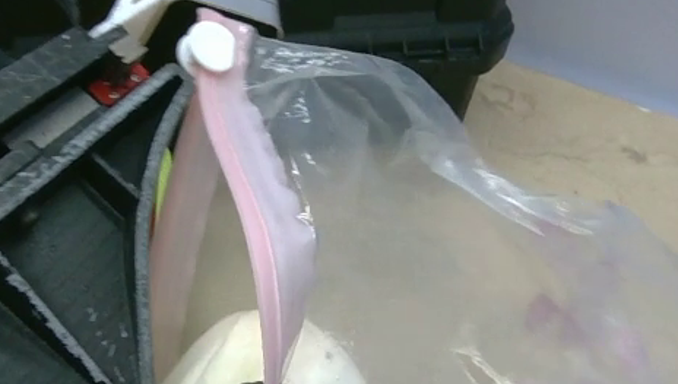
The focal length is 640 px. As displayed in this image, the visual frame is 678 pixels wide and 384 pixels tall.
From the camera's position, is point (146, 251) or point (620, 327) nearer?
point (146, 251)

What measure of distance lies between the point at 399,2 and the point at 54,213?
35.1 cm

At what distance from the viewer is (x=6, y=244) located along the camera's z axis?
0.137m

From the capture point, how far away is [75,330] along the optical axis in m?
0.142

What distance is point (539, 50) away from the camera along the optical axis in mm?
654

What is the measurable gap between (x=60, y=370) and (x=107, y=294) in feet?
0.071

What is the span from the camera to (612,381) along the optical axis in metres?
0.391

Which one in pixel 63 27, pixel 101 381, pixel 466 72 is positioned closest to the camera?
pixel 101 381

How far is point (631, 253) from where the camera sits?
1.584ft

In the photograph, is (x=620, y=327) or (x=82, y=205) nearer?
(x=82, y=205)

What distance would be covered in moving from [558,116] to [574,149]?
0.147ft

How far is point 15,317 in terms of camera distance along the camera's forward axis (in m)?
0.135

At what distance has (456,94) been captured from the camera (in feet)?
1.707

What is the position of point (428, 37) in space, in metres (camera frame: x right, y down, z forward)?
(0.062, -0.109, 0.465)

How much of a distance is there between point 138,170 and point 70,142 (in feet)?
0.065

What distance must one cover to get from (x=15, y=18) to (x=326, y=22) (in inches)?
8.22

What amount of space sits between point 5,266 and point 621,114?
0.591 metres

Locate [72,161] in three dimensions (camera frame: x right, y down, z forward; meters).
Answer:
(-0.065, -0.008, 0.150)

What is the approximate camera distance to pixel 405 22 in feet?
1.512

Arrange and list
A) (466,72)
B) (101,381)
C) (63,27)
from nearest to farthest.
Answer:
(101,381)
(63,27)
(466,72)

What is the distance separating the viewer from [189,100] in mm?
178

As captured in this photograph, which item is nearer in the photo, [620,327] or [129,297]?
[129,297]

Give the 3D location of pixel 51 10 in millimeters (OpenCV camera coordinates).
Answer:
(-190, -120, 410)
